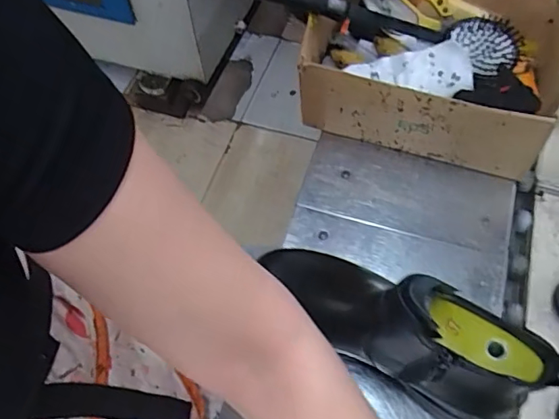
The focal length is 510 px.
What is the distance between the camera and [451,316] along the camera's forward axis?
366 mm

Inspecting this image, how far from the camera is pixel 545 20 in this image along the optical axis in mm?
588

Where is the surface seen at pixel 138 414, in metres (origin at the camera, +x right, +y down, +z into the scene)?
(-0.103, 0.151, 0.385)

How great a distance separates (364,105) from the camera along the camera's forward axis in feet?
1.79

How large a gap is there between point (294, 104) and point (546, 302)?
114.7cm

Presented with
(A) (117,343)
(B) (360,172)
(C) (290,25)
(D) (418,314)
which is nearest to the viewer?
(D) (418,314)

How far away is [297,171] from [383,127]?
942mm

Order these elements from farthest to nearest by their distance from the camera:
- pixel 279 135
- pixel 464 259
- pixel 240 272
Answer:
pixel 279 135 > pixel 464 259 > pixel 240 272

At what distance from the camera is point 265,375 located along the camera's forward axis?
0.990ft

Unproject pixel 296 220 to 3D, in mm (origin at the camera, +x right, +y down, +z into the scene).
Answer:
(19, 12, 562)

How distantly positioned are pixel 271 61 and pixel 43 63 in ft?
4.97

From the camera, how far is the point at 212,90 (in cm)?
166.9

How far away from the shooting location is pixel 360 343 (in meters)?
0.42

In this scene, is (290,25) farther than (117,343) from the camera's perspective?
Yes

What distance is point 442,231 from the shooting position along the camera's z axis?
0.54m

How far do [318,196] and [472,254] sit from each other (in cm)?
17.4

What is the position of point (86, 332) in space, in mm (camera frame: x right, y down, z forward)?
(-139, 88, 377)

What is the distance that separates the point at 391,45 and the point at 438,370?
0.40m

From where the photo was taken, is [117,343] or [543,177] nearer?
[117,343]

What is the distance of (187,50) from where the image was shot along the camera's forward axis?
4.666ft

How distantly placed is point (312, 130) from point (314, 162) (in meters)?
0.93

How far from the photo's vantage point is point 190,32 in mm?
1386
